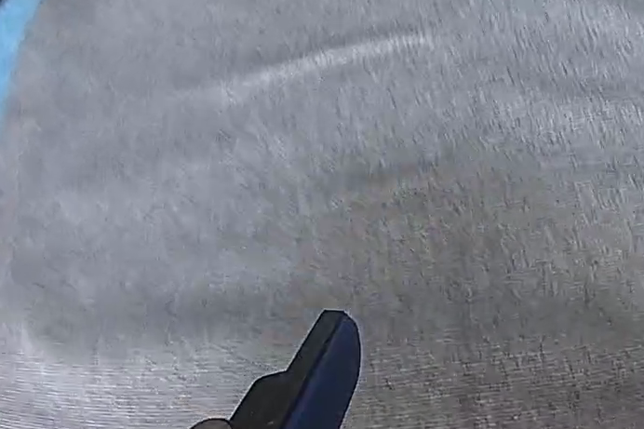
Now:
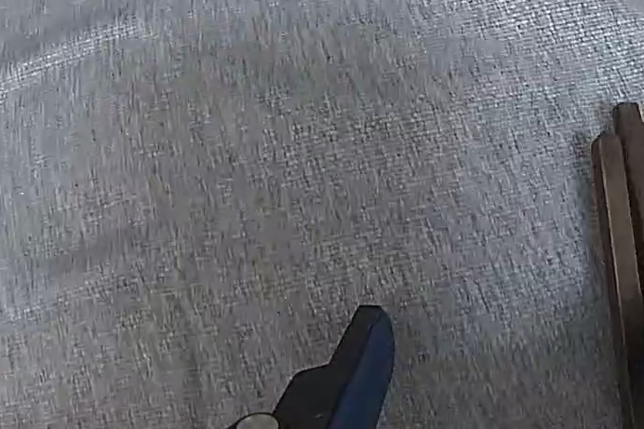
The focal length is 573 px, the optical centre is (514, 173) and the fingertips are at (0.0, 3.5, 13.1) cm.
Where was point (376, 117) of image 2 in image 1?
[599, 108]
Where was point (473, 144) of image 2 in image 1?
out of view
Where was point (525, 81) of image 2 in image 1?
out of view
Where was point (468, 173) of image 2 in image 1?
out of view
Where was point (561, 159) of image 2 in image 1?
out of view
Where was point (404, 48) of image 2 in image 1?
[616, 71]
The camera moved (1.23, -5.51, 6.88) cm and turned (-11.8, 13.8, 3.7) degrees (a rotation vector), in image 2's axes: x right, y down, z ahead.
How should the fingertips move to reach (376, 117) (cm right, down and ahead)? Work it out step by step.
In image 1: (599, 108)
Lens distortion: small
Corrected for the turn = (599, 108) rotated by (11.8, -13.8, -3.7) degrees = (452, -17)
Parallax in y = -17 - 117 = -134 px
Pixels from centre = -17 - 173 = -190 px
Depth = (focal length · move down - pixels from centre · move ahead) / parallax = (573 · (-5.51) - (-190) · 6.88) / (-134) = (-3157.23 - (-1307.2)) / (-134) = -1850.03 / (-134) = 13.8 cm
Right of the camera = (x - centre x) · depth / focal length = (376 - 514) · 13.8 / 573 = -3.3 cm
Down from the camera = (y - centre y) · depth / focal length = (117 - 173) · 13.8 / 573 = -1.3 cm
From the fingertips = (right, down, depth) - fingertips = (-3.3, -1.3, 13.8) - (0.0, 3.5, 13.1) = (-3.3, -4.8, 0.7) cm
Between the fingers? no
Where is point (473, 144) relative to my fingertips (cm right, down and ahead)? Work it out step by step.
In image 1: out of view, so can't triangulate
Depth ≈ 14.3 cm
Right of the camera = (x - centre x) · depth / focal length = (473 - 514) · 14.3 / 573 = -1.0 cm
Down from the camera = (y - centre y) · depth / focal length = (144 - 173) · 14.3 / 573 = -0.7 cm
From the fingertips = (right, down, depth) - fingertips = (-1.0, -0.7, 14.3) - (0.0, 3.5, 13.1) = (-1.0, -4.2, 1.2) cm
Between the fingers? no
